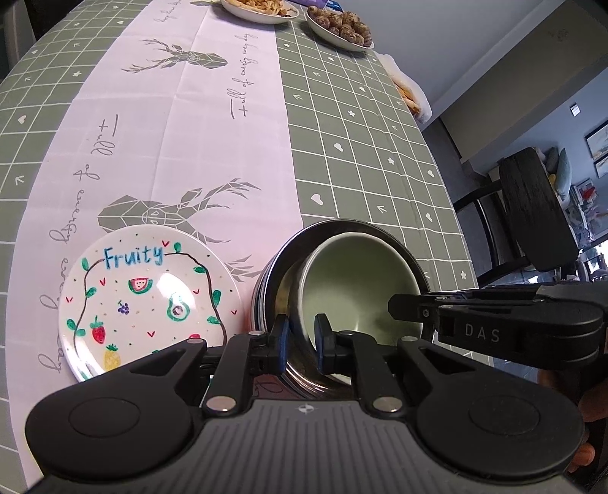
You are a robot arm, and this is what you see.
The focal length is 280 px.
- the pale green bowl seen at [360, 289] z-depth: 8.0 in.
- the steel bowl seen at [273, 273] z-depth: 6.4 in.
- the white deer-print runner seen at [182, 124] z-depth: 11.3 in.
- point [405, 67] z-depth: 44.1 in.
